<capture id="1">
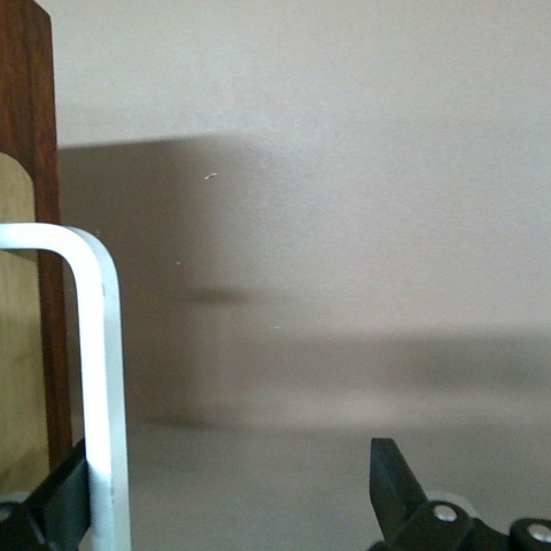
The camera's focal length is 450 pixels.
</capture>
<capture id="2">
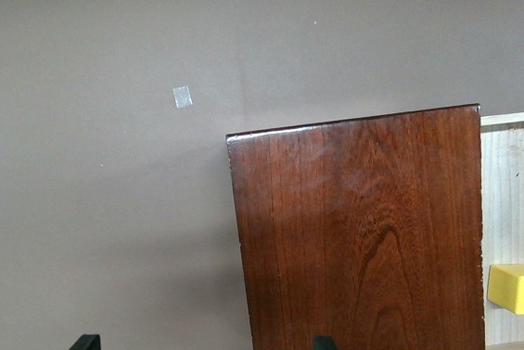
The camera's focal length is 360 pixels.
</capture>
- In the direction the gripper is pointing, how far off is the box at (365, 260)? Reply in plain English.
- Close to 21.4 centimetres.
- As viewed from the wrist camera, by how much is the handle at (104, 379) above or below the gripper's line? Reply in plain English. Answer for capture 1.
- Roughly 3.8 centimetres up.
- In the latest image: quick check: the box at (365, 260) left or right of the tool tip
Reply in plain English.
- Looks like right.
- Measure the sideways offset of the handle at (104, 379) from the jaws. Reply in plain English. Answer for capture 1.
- Around 3.5 centimetres to the left.
